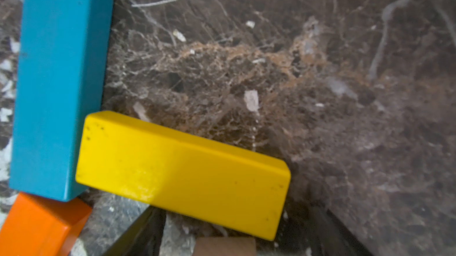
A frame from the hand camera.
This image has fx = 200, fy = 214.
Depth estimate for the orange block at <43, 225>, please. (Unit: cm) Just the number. 9.0
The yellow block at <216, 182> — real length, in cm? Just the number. 8.8
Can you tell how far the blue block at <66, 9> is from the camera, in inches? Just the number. 3.2
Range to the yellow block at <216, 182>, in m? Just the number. 0.081
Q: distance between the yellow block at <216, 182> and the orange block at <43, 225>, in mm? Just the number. 84
